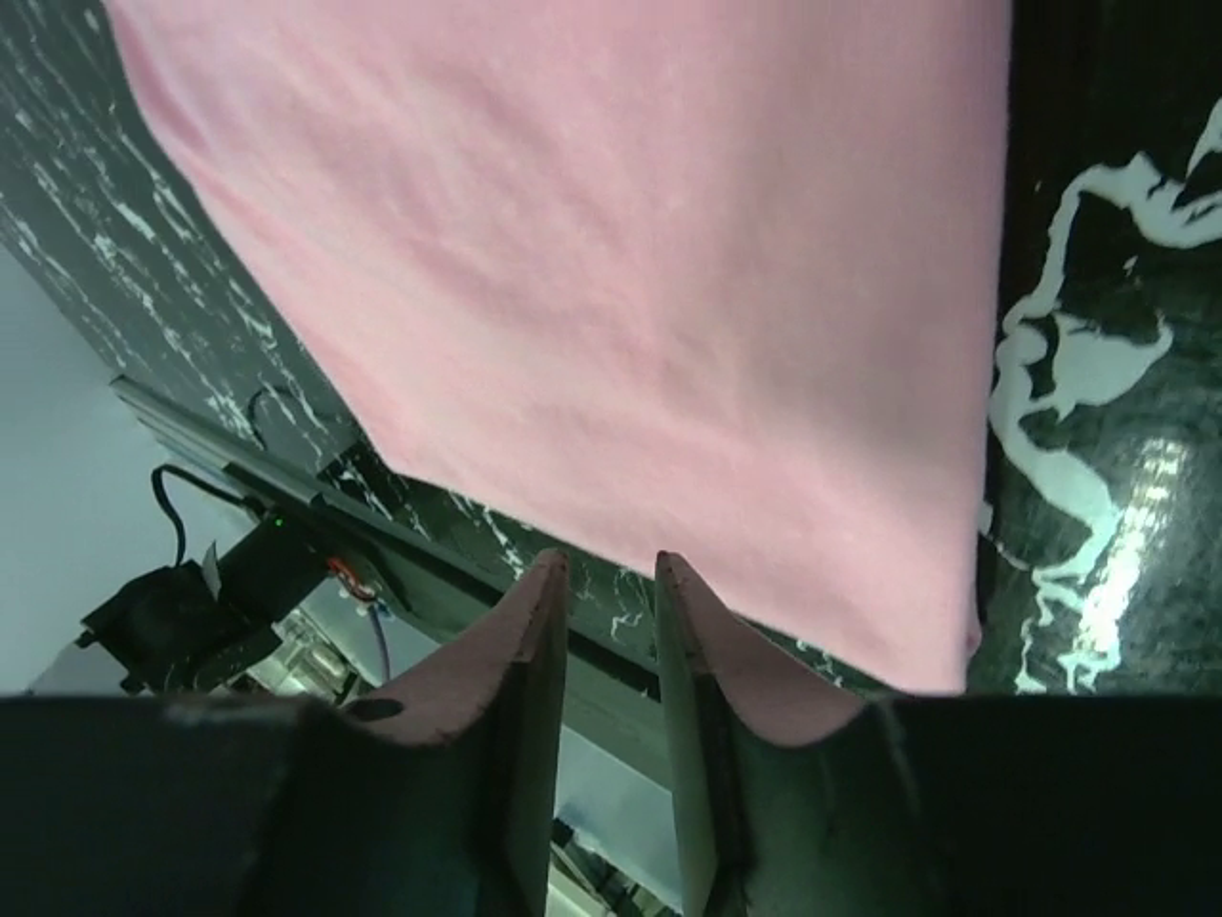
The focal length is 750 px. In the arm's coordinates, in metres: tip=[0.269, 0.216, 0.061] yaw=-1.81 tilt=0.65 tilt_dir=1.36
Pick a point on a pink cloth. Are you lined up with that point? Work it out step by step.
Pink cloth: pixel (638, 268)
Spot straight below the gripper: (721, 436)
Offset right in the image ≈ -0.023 m
Offset up in the image ≈ 0.037 m
Image right, in the arm's axes = (cos(yaw), sin(yaw)) = (cos(-1.81), sin(-1.81)) = (-0.237, -0.972)
Image up, in the arm's axes = (-sin(yaw), cos(yaw)) = (0.972, -0.237)
Move = offset right * image right + offset up * image up = -0.023 * (-0.237, -0.972) + 0.037 * (0.972, -0.237) = (0.041, 0.014) m
New position = tip + move = (0.269, 0.216) + (0.041, 0.014) = (0.310, 0.230) m
Length of the move = sqrt(0.041^2 + 0.014^2) = 0.043 m
Lined up (within 0.02 m)? 0.043 >= 0.02, so no
